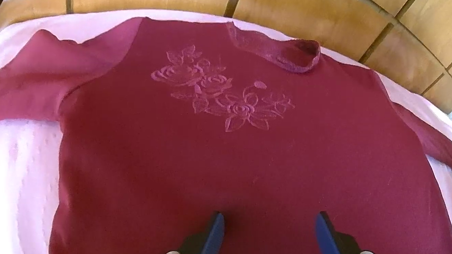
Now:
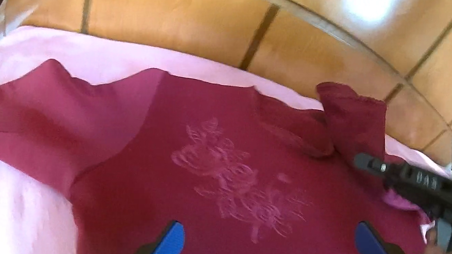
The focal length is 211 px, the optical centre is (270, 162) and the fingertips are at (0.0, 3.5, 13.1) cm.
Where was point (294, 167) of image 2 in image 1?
[273, 78]
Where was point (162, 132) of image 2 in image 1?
[143, 59]
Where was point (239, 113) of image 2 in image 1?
[218, 41]
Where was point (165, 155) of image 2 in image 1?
[146, 74]
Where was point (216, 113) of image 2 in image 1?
[195, 42]
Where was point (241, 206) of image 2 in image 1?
[215, 104]
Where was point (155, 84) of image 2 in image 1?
[136, 26]
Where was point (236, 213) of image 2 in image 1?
[209, 109]
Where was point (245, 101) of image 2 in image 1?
[224, 33]
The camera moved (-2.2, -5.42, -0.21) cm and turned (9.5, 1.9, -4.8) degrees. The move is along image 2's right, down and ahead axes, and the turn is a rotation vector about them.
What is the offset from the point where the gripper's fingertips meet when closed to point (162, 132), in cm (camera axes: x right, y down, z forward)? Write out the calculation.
In image 1: (143, 59)
Lens distortion: too large to triangulate
Depth by eye ≈ 16.7 cm
Right of the camera ≈ -9.5 cm
Down from the camera ≈ -2.7 cm
Offset = (right, down, depth) - fingertips = (-9.5, -2.7, 16.7) - (0.0, 3.5, 13.1) = (-9.5, -6.2, 3.6) cm
If I closed now, would that point be between the fingertips? no
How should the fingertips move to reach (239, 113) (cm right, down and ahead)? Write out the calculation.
In image 1: (218, 41)
Lens distortion: too large to triangulate
Depth by eye ≈ 23.0 cm
Right of the camera ≈ -3.4 cm
Down from the camera ≈ -5.5 cm
Offset = (right, down, depth) - fingertips = (-3.4, -5.5, 23.0) - (0.0, 3.5, 13.1) = (-3.4, -9.0, 9.9) cm
If I closed now, would that point be between the fingertips? no
